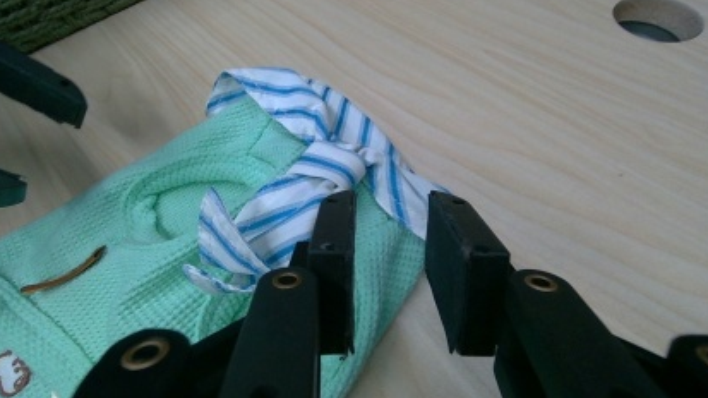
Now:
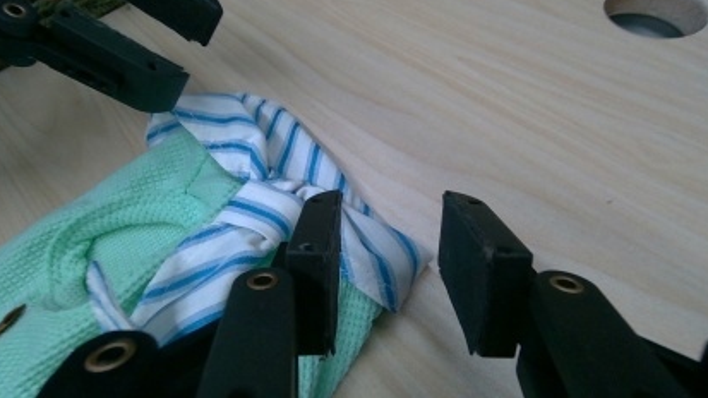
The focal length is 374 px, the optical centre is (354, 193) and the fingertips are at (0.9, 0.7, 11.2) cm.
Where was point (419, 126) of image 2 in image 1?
[452, 107]
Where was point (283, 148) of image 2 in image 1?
[337, 118]
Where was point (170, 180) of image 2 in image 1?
[233, 143]
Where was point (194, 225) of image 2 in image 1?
[256, 182]
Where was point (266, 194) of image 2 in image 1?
[333, 151]
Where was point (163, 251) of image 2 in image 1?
[238, 199]
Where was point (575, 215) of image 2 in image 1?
[592, 185]
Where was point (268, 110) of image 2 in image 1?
[317, 87]
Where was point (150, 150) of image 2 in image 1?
[210, 117]
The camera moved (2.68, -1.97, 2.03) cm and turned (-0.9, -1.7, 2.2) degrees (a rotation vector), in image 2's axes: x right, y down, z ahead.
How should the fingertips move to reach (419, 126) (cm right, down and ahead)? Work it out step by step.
Match in image 1: (452, 107)
Lens distortion: small
Corrected for the turn = (452, 107) rotated by (0.9, 1.7, -2.2) degrees = (461, 96)
Shift in x = 461 - 419 = 42 px
Pixels from centre = 461 - 354 = 107 px
Depth = (focal length · move right - pixels from centre · move ahead) / shift = (374 · 2.68 - 107 · 2.03) / 42 = (1002.32 - 217.21) / 42 = 785.11 / 42 = 18.7 cm
Right of the camera = (x - centre x) · depth / focal length = (419 - 354) · 18.7 / 374 = 3.2 cm
Down from the camera = (y - centre y) · depth / focal length = (126 - 193) · 18.7 / 374 = -3.3 cm
Offset = (right, down, depth) - fingertips = (3.2, -3.3, 18.7) - (0.9, 0.7, 11.2) = (2.3, -4.0, 7.5) cm
Between the fingers? no
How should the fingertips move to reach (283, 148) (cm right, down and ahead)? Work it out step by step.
Match in image 1: (337, 118)
Lens distortion: small
Corrected for the turn = (337, 118) rotated by (0.9, 1.7, -2.2) degrees = (345, 112)
Shift in x = 345 - 283 = 62 px
Pixels from centre = 345 - 354 = -9 px
Depth = (focal length · move right - pixels from centre · move ahead) / shift = (374 · 2.68 - (-9) · 2.03) / 62 = (1002.32 - (-18.27)) / 62 = 1020.59 / 62 = 16.5 cm
Right of the camera = (x - centre x) · depth / focal length = (283 - 354) · 16.5 / 374 = -3.1 cm
Down from the camera = (y - centre y) · depth / focal length = (148 - 193) · 16.5 / 374 = -2.0 cm
Offset = (right, down, depth) - fingertips = (-3.1, -2.0, 16.5) - (0.9, 0.7, 11.2) = (-4.0, -2.7, 5.3) cm
Between the fingers? no
